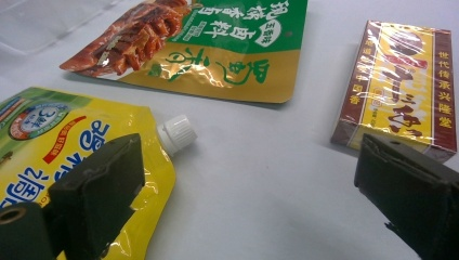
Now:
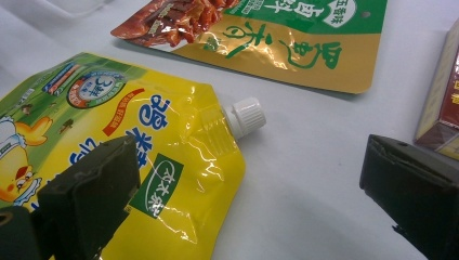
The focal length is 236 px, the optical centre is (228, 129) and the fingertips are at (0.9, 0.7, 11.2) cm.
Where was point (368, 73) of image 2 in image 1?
[290, 84]
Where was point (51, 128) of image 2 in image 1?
out of view
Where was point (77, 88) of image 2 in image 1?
[19, 121]
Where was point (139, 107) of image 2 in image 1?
[79, 134]
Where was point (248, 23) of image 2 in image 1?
[188, 48]
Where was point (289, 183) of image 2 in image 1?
[222, 189]
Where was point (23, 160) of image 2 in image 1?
out of view
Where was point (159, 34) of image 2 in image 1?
[107, 64]
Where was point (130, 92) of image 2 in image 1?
[72, 120]
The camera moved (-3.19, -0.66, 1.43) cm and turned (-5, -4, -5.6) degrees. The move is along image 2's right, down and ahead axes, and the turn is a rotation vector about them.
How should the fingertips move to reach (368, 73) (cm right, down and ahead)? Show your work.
Same point in image 1: (290, 84)
Lens distortion: small
With the camera's turn undone = (290, 84) rotated by (5, 4, 5.6) degrees = (315, 68)
Disparity in x = 315 − 368 = -53 px
Pixels from centre = 315 − 228 = 87 px
Depth = (focal length × move right − pixels from centre × move ahead) ÷ disparity = (236 × (-3.19) − 87 × 1.43) ÷ (-53) = (-752.84 − 124.41) ÷ (-53) = -877.25 ÷ (-53) = 16.6 cm
Right of the camera = (x − centre x) × depth ÷ focal length = (368 − 228) × 16.6 ÷ 236 = 9.8 cm
Down from the camera = (y − centre y) × depth ÷ focal length = (73 − 129) × 16.6 ÷ 236 = -3.9 cm
From the fingertips = (right, down, depth) − fingertips = (9.8, -3.9, 16.6) − (0.9, 0.7, 11.2) = (8.9, -4.6, 5.4) cm
Between the fingers? no
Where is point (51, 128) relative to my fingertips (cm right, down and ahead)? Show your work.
Same point in image 1: out of view, so can't triangulate
Estimated depth ≈ 14.9 cm
Right of the camera = (x − centre x) × depth ÷ focal length = (51 − 228) × 14.9 ÷ 236 = -11.2 cm
Down from the camera = (y − centre y) × depth ÷ focal length = (128 − 129) × 14.9 ÷ 236 = -0.1 cm
From the fingertips = (right, down, depth) − fingertips = (-11.2, -0.1, 14.9) − (0.9, 0.7, 11.2) = (-12.1, -0.8, 3.7) cm
Between the fingers? no
